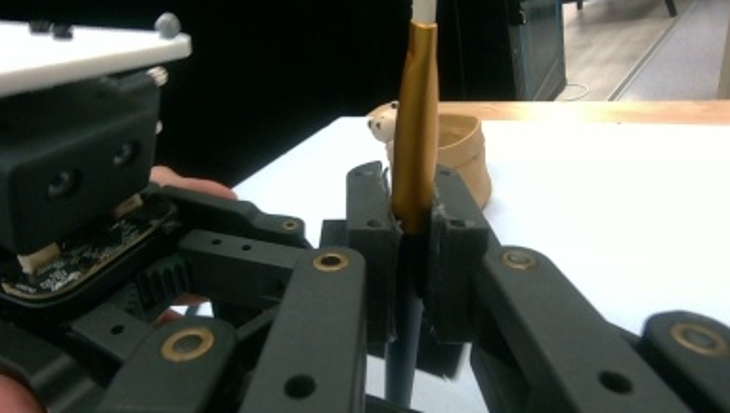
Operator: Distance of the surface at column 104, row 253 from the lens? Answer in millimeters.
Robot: I'd say 120 mm.
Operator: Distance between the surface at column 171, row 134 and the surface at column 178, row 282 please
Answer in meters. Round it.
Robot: That's roughly 1.08 m.
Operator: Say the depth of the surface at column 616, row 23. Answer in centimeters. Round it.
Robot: Maybe 290 cm.
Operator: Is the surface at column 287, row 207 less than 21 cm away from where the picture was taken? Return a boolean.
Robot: false
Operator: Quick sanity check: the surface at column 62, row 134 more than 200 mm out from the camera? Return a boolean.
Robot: false
